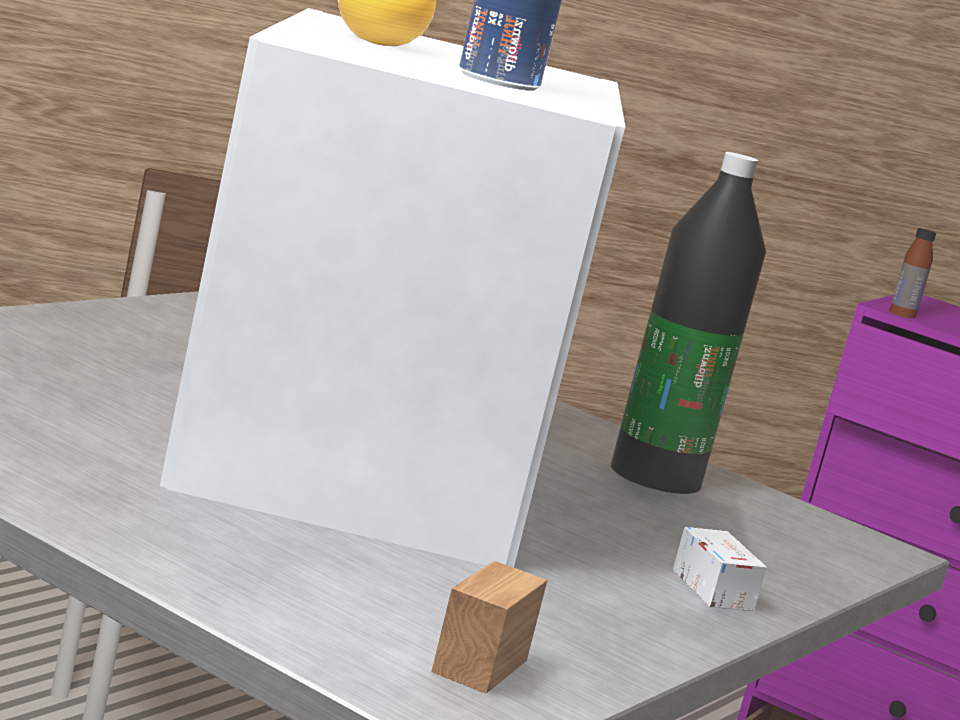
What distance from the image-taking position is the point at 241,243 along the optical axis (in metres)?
1.44

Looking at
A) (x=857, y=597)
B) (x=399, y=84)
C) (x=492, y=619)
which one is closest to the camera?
(x=492, y=619)

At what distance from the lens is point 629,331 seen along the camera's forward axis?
13.830 feet

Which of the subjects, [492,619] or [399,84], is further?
[399,84]

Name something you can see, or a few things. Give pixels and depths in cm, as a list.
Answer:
- block (488, 626): 125.8 cm

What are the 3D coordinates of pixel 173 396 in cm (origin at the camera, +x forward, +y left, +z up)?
(172.1, 27.2, -3.2)

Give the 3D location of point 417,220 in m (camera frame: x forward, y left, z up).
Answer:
(1.433, 0.046, 0.103)

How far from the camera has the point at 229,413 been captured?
1476 millimetres

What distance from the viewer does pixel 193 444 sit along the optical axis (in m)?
1.48

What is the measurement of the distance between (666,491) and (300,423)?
445 mm

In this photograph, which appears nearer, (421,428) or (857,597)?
(421,428)

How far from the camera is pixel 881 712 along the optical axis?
313.4 centimetres

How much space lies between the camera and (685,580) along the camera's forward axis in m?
1.56

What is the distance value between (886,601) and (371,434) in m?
0.50

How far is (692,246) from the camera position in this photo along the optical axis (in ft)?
5.71

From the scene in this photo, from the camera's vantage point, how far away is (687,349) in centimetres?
175.5

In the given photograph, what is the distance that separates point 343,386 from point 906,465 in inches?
70.34

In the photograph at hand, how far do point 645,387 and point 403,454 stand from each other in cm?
37.2
